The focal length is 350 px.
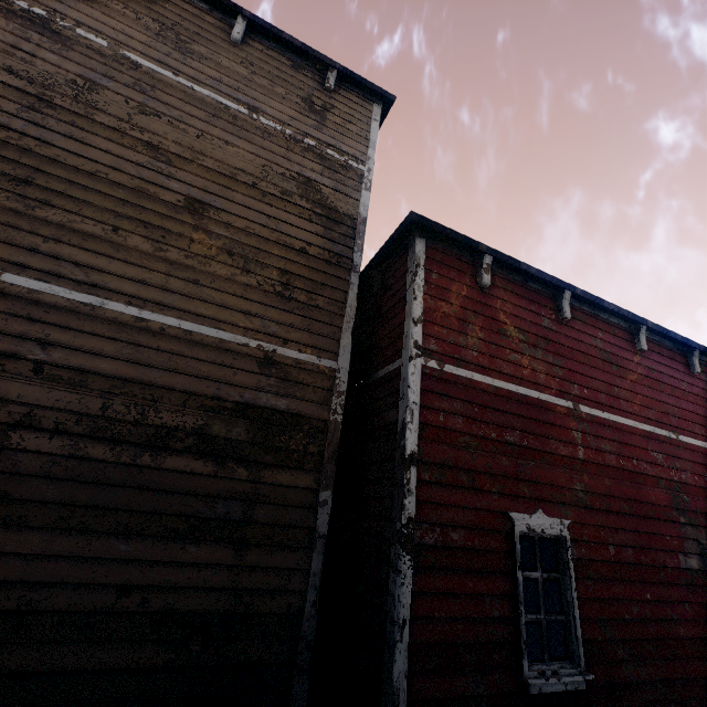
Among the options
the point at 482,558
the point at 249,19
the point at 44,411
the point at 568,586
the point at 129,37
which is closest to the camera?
the point at 44,411

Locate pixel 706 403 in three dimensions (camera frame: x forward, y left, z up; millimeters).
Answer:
(7242, -7231, -1030)

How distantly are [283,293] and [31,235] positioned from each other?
290cm

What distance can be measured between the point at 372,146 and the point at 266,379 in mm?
5221

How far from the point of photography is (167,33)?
5.77m

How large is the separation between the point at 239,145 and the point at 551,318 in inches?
231

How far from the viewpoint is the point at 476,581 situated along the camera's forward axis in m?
3.88

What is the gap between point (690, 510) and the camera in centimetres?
588

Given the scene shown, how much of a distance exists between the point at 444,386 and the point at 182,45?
6916mm

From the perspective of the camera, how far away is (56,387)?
12.0ft

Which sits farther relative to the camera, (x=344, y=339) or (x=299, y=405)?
(x=344, y=339)

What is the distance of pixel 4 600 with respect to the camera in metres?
3.03

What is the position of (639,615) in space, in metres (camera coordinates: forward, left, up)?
(4.67, -3.77, -3.46)

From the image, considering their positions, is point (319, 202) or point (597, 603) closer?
point (597, 603)

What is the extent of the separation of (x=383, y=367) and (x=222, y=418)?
2264mm

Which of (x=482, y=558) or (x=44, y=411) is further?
(x=482, y=558)

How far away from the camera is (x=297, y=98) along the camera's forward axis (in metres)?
6.54

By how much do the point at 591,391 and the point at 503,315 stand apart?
2023mm

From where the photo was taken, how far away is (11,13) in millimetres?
4781

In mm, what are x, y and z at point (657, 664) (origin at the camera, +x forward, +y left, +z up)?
(4547, -3915, -4000)

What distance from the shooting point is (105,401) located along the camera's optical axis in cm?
378

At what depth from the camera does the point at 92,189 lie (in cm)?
446

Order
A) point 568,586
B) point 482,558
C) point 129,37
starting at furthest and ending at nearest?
1. point 129,37
2. point 568,586
3. point 482,558
